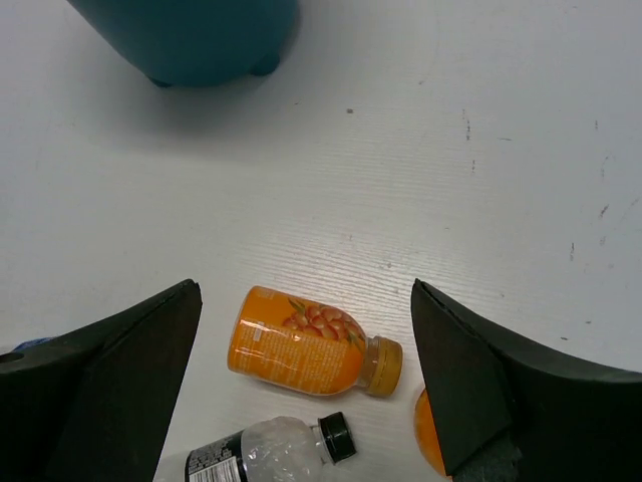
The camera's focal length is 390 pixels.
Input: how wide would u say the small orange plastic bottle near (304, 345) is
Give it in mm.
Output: around 59 mm
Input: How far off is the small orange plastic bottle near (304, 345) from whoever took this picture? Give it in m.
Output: around 0.254 m
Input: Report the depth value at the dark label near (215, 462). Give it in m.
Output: around 0.256 m
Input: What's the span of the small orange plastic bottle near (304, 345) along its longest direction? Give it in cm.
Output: around 11.6 cm
